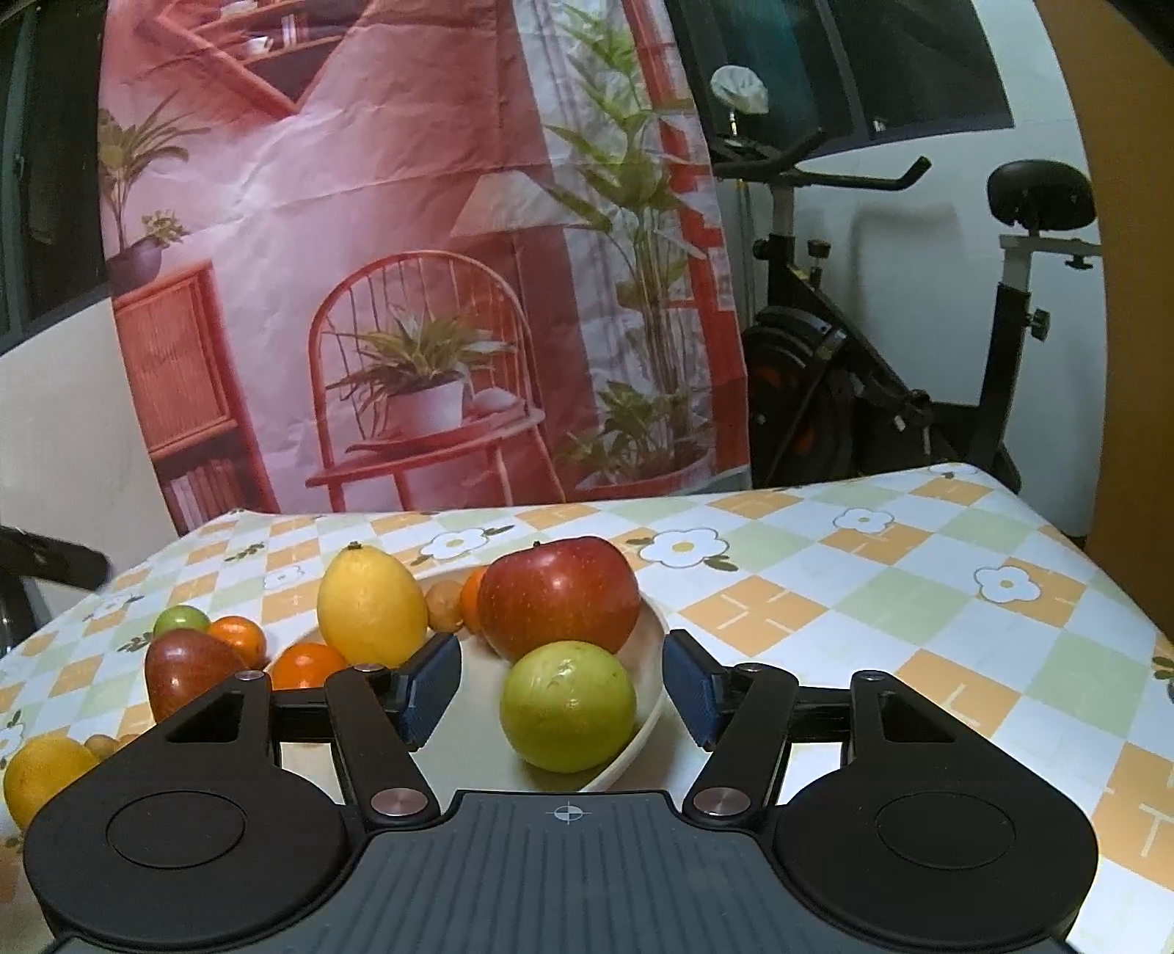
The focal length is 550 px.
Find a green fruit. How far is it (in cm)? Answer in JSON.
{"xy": [569, 697], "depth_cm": 16.8}
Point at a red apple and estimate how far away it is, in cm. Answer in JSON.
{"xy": [577, 588], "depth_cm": 20.6}
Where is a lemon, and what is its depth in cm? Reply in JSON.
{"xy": [373, 610], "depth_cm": 24.1}
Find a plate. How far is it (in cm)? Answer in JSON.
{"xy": [467, 753], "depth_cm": 20.0}
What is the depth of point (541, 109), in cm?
86.2
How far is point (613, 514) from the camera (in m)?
0.420
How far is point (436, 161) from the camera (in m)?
0.823
